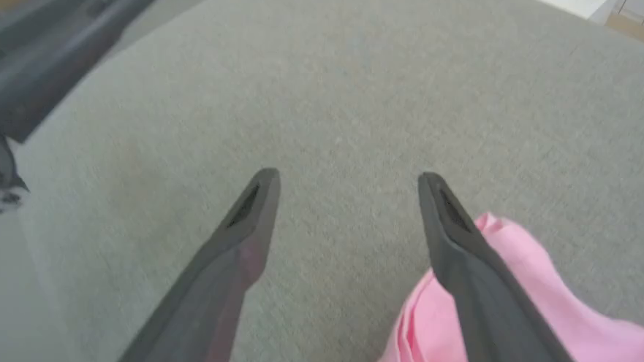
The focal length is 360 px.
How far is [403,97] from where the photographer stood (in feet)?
0.832

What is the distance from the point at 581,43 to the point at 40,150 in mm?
449

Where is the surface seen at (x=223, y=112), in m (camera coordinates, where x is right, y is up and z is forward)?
(-0.077, 0.054, 0.283)

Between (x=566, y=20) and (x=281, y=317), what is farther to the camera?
(x=566, y=20)

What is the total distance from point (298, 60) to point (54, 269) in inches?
9.22

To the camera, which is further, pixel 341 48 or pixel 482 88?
pixel 341 48

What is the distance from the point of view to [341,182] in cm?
23.4

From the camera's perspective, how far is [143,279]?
240mm

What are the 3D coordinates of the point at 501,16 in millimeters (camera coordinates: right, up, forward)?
(146, 134, 276)

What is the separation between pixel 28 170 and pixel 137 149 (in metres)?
0.110

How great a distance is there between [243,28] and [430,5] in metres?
0.171

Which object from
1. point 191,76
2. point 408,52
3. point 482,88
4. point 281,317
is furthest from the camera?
point 191,76

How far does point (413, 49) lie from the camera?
273 millimetres

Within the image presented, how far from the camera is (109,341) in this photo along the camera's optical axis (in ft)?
0.750

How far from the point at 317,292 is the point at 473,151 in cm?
12.8

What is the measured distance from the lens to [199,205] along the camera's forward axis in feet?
0.825

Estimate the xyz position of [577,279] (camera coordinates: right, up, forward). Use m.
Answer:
(0.130, -0.050, 0.182)

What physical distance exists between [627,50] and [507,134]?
4.83 inches

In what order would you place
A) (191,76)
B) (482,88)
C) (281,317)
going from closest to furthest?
1. (281,317)
2. (482,88)
3. (191,76)

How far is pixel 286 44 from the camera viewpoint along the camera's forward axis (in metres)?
0.303

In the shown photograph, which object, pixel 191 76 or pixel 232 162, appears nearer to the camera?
pixel 232 162

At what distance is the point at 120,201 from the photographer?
10.62 inches

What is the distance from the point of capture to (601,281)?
0.180 metres
